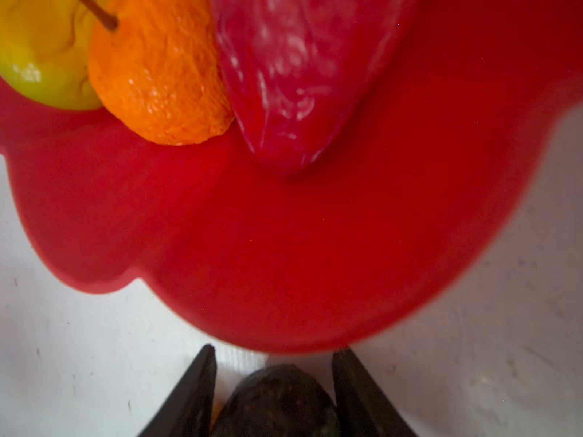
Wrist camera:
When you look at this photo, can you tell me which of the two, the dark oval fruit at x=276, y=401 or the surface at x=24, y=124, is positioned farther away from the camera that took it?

The surface at x=24, y=124

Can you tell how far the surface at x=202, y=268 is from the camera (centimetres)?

6.6 centimetres

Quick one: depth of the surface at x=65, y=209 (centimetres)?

9.5 centimetres

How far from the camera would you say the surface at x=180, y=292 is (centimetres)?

6.3 centimetres

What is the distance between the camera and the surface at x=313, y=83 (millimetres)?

56 millimetres

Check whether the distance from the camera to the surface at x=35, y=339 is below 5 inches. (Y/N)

N

